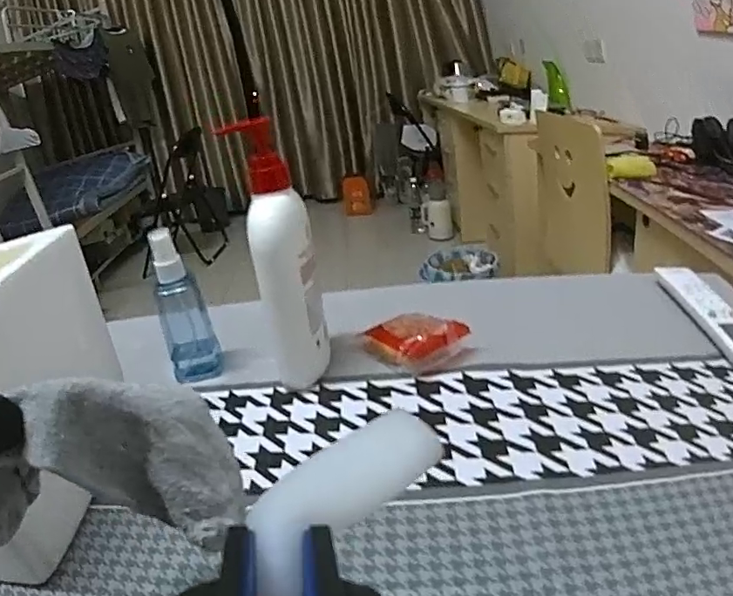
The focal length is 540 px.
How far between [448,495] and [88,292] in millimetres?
271

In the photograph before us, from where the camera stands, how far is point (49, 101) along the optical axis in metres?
3.38

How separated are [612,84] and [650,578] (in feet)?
6.98

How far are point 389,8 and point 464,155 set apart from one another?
158.7 cm

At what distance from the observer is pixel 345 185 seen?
343.4cm

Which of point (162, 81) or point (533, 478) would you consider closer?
point (533, 478)

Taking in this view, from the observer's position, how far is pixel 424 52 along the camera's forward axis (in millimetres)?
3491

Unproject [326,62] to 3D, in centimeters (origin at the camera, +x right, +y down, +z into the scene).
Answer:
(-21.6, -165.6, 347.3)

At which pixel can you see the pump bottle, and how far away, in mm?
(288, 282), 363 mm

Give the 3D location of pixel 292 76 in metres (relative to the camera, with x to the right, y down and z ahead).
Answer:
(-0.454, -1.570, 3.501)

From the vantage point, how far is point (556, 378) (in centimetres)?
38.4

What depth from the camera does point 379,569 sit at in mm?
244

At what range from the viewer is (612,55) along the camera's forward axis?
1803mm

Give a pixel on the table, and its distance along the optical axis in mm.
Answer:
[582,535], 251 mm

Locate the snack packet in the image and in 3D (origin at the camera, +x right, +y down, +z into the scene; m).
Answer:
(417,341), at (0.038, 0.032, 0.403)

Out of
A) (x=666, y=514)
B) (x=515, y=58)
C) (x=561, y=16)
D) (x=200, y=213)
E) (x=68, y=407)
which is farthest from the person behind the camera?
(x=200, y=213)

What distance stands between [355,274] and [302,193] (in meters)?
1.53

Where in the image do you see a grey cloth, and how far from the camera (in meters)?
(138, 443), 0.165 meters

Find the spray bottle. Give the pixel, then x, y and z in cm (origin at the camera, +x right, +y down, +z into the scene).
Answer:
(183,317), at (-14.5, 1.3, 40.9)

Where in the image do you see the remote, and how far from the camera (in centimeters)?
[717, 321], 40.7 centimeters

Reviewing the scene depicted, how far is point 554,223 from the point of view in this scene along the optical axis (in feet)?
4.19

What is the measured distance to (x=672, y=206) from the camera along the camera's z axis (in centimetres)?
78.6

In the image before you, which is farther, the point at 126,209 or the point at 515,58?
the point at 126,209
